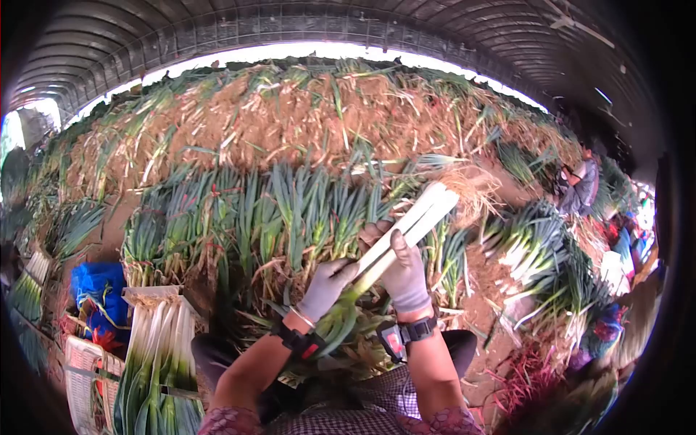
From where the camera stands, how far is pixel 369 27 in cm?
522.0

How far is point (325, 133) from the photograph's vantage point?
155.0cm

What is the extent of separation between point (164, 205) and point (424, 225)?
57.10 inches

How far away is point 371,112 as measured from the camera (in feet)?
5.301

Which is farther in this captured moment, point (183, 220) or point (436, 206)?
point (183, 220)

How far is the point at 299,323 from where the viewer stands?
1.081 feet

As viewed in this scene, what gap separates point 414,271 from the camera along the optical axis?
30.7 centimetres

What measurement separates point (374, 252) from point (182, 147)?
1.606m

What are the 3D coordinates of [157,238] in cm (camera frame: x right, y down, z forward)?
(-91.6, 15.6, 88.2)

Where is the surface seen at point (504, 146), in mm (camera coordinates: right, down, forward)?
(2016, -736, 1970)

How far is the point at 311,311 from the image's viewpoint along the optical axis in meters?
0.340

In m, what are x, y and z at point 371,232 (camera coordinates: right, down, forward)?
(0.062, 0.038, 0.354)

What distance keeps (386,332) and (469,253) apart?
0.999m

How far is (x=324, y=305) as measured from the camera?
344mm

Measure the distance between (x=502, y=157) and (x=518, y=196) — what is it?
0.593m

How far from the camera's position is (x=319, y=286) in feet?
1.136

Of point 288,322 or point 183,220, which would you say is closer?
point 288,322

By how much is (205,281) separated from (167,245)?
1.182ft

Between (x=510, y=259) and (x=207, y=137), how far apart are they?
209.9cm

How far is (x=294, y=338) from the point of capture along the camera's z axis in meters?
0.320
